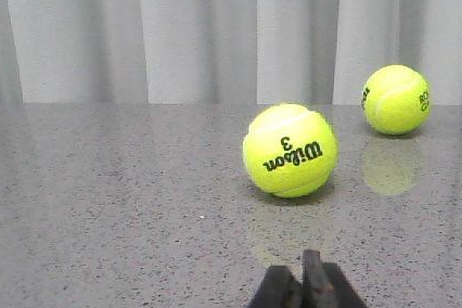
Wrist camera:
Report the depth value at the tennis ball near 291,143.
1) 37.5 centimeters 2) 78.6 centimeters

1) 37.5 centimeters

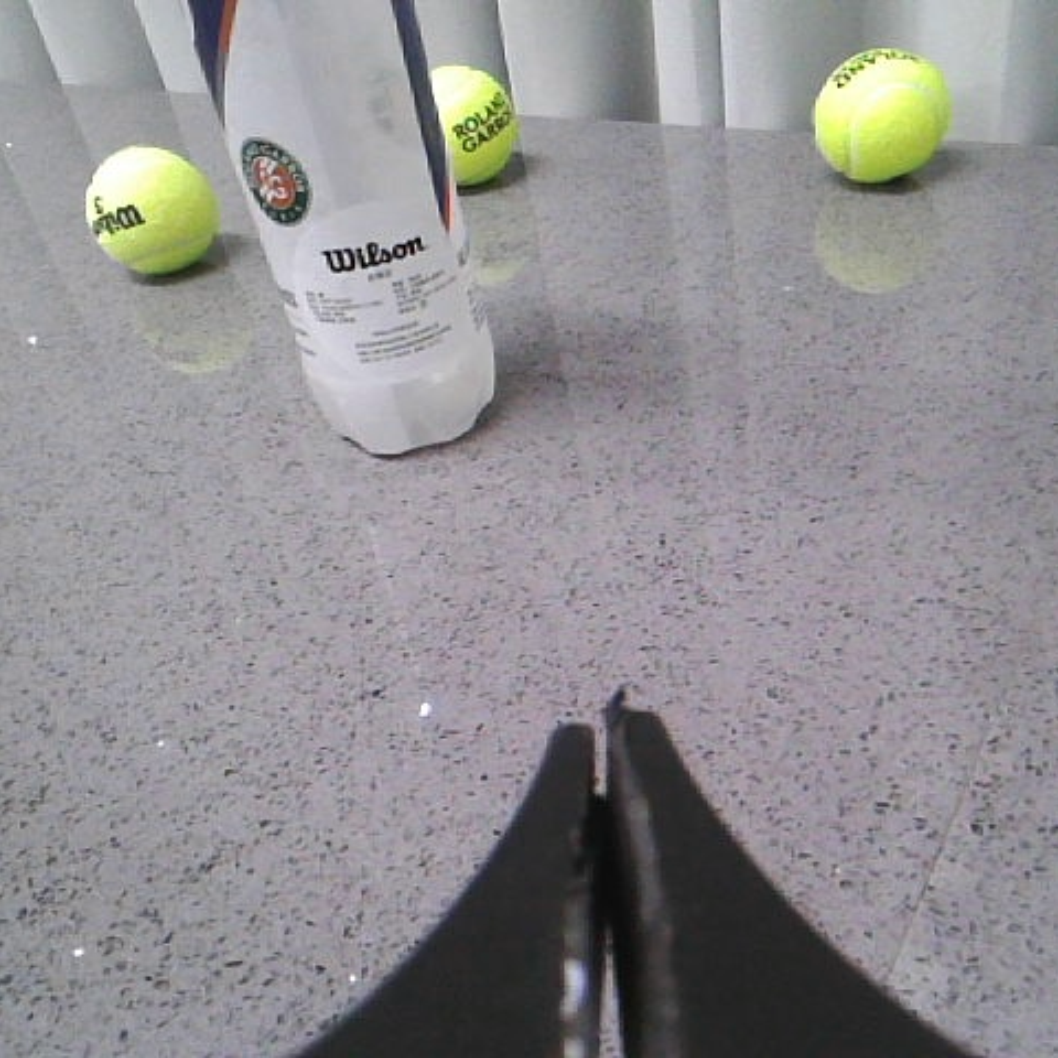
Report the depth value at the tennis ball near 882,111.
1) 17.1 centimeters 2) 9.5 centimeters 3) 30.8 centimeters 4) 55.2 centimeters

4) 55.2 centimeters

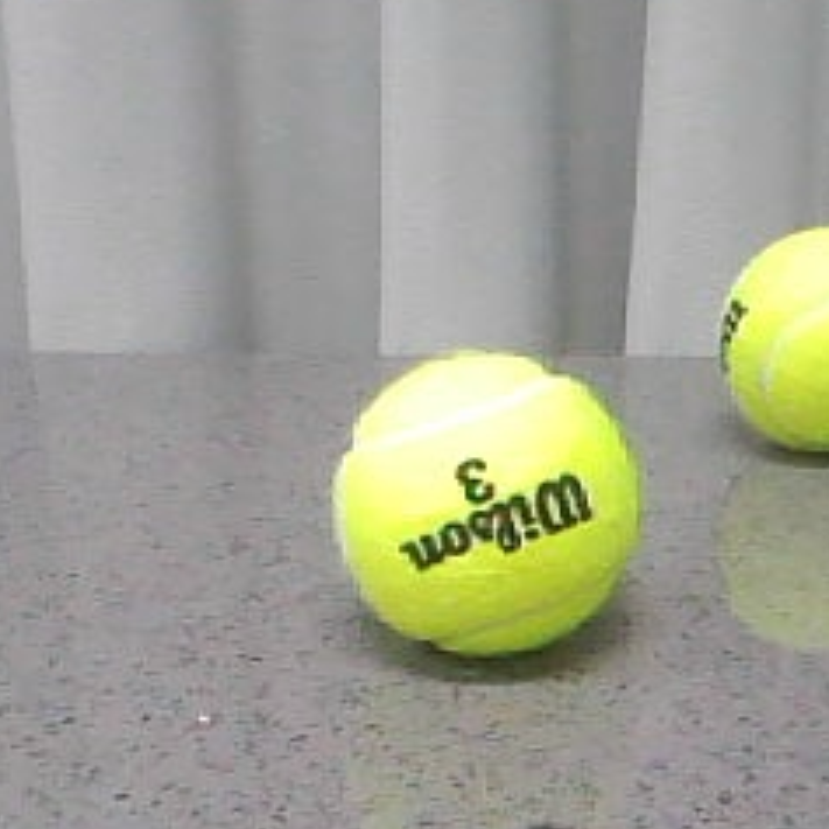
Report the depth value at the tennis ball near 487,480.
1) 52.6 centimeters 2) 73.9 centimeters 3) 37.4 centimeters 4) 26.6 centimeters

3) 37.4 centimeters

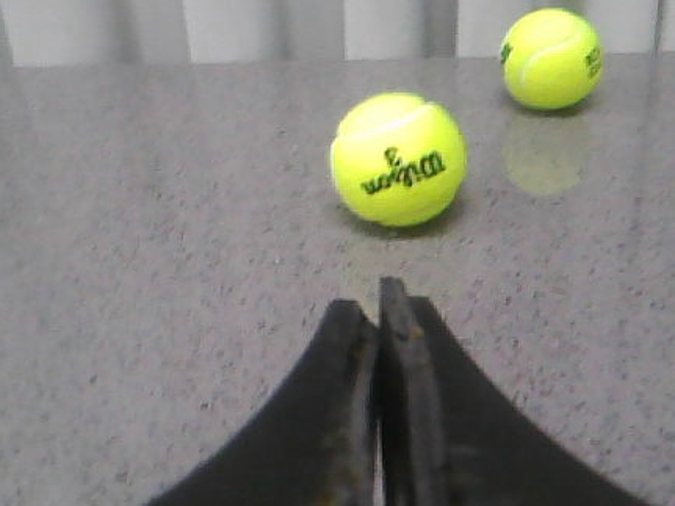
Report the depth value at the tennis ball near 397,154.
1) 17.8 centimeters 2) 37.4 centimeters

2) 37.4 centimeters

